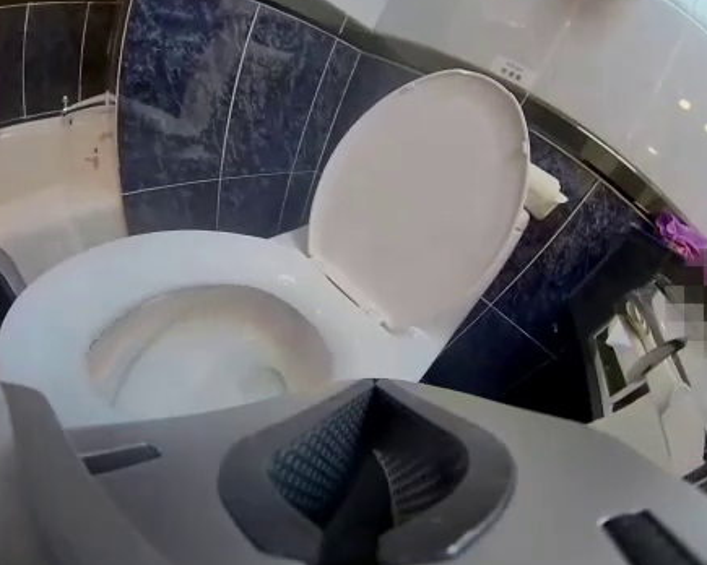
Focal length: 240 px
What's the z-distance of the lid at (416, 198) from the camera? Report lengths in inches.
15.2 in
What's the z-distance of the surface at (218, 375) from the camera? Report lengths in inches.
17.8 in
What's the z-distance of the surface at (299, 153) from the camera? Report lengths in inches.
26.9 in
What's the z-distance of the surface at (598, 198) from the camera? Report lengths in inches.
13.8 in
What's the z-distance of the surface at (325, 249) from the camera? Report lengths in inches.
19.5 in
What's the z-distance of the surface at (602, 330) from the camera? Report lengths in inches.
11.5 in
